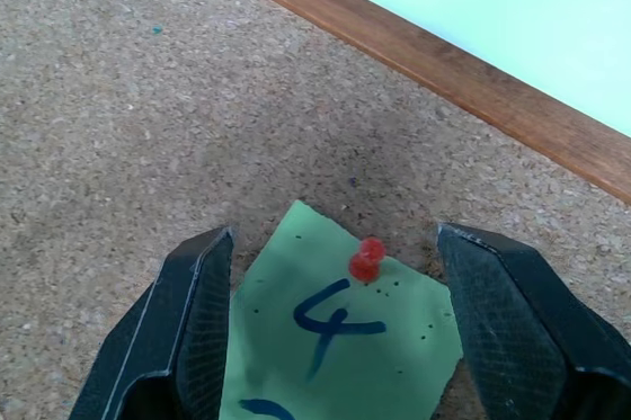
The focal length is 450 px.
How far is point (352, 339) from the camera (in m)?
0.103
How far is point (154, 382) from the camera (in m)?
0.060
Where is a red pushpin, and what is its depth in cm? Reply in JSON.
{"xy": [365, 259], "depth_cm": 10.7}
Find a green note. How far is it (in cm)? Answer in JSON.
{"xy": [343, 400], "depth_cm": 9.7}
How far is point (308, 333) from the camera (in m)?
0.104
